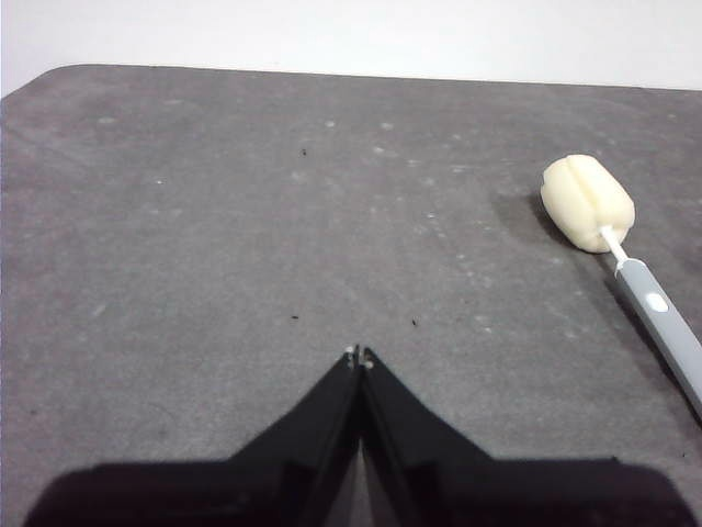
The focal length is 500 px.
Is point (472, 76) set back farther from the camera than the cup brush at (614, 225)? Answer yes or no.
Yes.
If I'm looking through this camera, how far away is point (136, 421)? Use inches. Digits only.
9.2
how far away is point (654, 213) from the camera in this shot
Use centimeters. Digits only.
42.8
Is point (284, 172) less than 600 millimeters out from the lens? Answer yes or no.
Yes.
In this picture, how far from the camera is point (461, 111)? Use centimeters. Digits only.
60.0
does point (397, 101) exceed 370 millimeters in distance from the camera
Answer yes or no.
Yes.
